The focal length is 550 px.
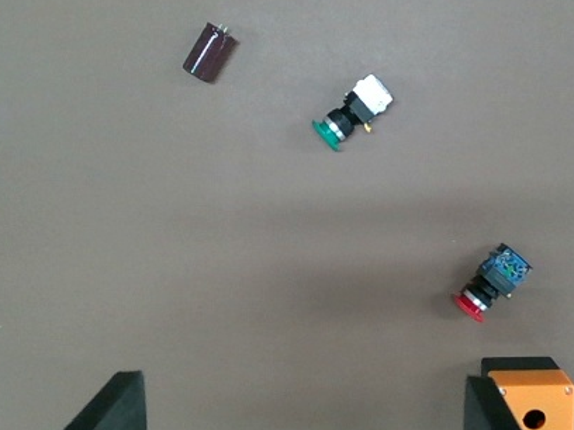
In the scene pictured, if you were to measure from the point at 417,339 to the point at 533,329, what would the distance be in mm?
124

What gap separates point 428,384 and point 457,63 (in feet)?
1.12

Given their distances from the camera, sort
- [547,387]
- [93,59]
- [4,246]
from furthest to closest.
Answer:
[4,246] > [93,59] > [547,387]

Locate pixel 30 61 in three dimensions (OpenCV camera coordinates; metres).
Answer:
(-0.260, -0.158, 0.575)

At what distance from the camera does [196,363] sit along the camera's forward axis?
0.61 metres

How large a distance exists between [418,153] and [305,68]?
0.14m

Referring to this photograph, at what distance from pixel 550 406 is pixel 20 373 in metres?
0.56

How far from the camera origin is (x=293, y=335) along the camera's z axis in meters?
0.59

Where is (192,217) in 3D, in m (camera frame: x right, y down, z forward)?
(-0.098, 0.002, 0.584)

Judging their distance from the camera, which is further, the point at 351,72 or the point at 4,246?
the point at 4,246

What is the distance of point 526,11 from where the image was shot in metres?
0.50

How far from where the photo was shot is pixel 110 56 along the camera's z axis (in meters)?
0.56

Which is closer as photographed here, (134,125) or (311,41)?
(311,41)

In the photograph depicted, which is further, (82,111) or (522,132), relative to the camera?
(82,111)

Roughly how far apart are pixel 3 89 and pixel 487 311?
0.55 metres

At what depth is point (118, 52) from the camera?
56.1 cm

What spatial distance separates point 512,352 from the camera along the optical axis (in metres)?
0.56

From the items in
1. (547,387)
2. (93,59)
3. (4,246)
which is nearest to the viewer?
(547,387)

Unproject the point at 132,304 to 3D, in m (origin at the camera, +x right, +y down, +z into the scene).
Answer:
(-0.164, 0.095, 0.610)

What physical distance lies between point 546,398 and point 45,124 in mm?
573

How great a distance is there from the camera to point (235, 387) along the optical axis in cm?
61.3

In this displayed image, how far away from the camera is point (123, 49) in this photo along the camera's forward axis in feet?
1.84

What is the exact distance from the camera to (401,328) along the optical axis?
22.70 inches
